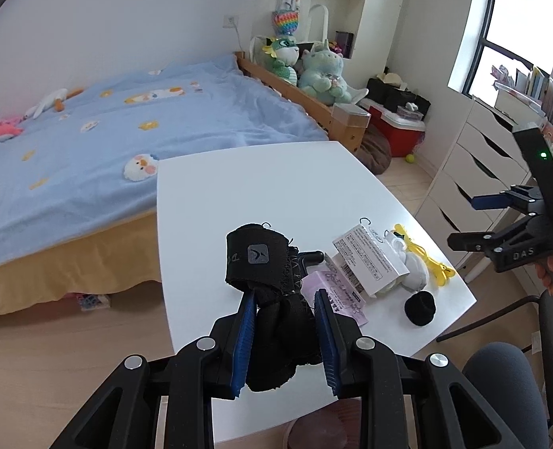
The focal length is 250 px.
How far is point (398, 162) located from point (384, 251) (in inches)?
60.96

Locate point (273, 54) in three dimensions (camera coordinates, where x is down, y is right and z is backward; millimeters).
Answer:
(-824, -23, -974)

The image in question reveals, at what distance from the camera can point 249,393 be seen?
0.518ft

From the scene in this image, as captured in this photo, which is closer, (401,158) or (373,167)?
(373,167)

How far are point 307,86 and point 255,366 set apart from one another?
1.24 metres

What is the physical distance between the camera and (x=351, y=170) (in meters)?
0.40

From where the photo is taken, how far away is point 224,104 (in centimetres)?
77.2

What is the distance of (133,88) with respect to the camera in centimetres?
93.8

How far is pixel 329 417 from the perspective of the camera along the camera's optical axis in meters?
0.46

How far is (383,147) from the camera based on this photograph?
53.48 inches

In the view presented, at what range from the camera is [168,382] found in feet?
0.20

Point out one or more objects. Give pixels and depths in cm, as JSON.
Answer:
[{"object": "black fabric strap", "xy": [259, 261], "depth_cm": 11.6}, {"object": "pinkish bin", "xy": [315, 437], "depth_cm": 42.5}, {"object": "blue-covered bed", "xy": [123, 127], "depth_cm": 63.0}, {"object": "white table", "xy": [263, 191], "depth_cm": 33.1}]

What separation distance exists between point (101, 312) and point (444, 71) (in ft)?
7.15

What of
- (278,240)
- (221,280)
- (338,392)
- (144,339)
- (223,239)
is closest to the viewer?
(338,392)

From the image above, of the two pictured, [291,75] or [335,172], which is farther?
[291,75]

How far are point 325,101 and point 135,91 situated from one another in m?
0.94

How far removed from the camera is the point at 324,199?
332mm

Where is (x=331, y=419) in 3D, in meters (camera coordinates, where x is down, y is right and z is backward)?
(0.489, 0.133, -0.460)
